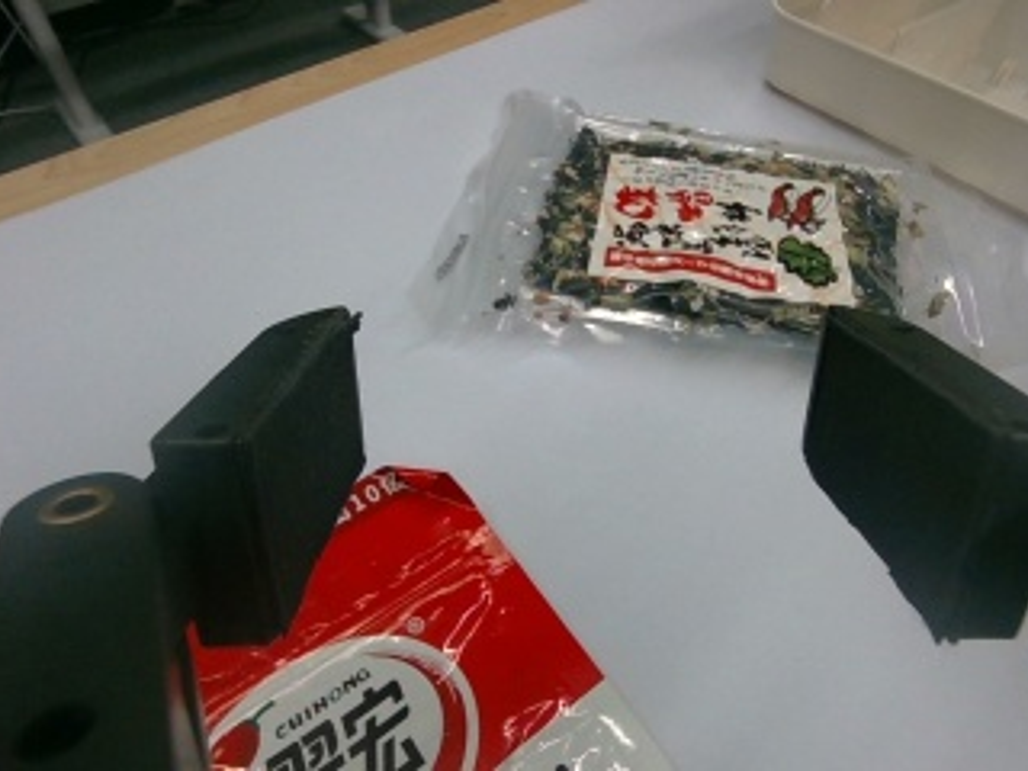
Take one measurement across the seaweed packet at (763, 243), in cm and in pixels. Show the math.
Real span ~ 27.1 cm
Endpoints: (458, 206), (1019, 274)
Span in the image = sqrt((1019 - 458)**2 + (274 - 206)**2) = 565 px
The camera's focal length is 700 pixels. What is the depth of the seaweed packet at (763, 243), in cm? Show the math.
Depth = focal length * real span / span in the image = 700 * 27.1 / 565 = 33.6 cm
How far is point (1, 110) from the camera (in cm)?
154.9
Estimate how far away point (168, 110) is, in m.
1.59
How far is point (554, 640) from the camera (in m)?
0.22
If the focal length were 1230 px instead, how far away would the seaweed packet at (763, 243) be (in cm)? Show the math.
Depth = focal length * real span / span in the image = 1230 * 27.1 / 565 = 59.0 cm
